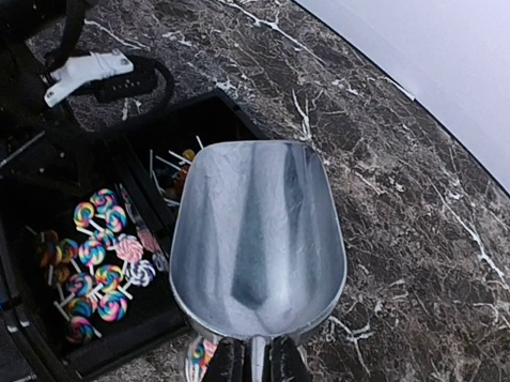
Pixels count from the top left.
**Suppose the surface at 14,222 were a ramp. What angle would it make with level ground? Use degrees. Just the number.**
87

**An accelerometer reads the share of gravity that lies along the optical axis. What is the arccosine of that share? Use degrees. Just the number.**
29

